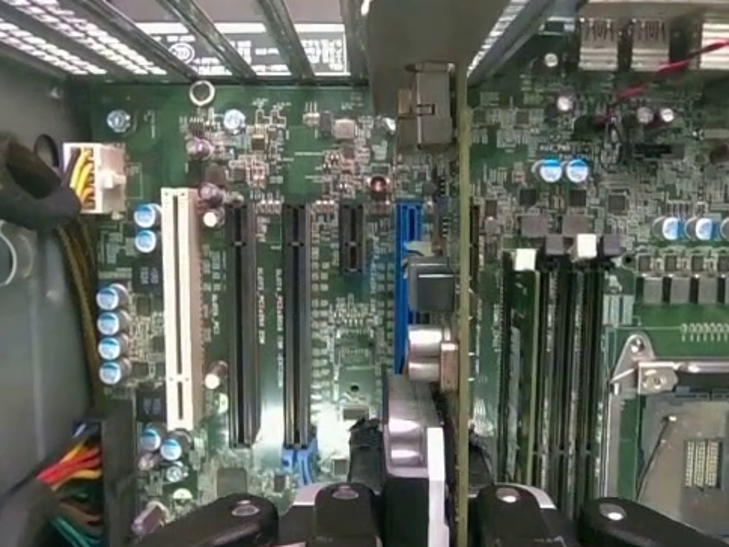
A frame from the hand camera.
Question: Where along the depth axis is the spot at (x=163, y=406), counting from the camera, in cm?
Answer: 22.1

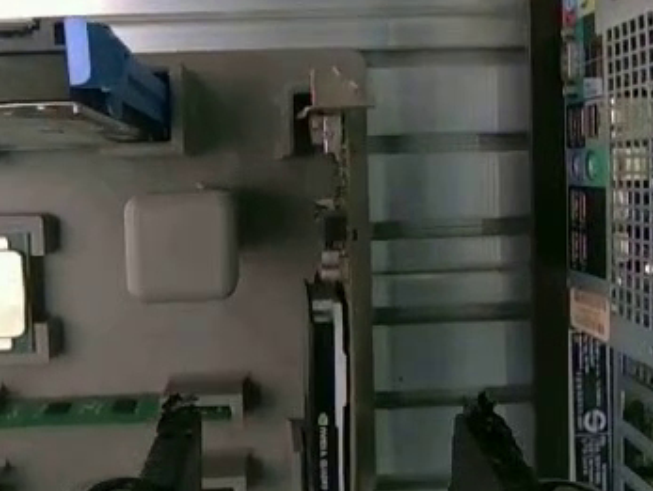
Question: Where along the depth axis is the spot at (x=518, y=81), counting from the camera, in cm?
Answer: 34.3

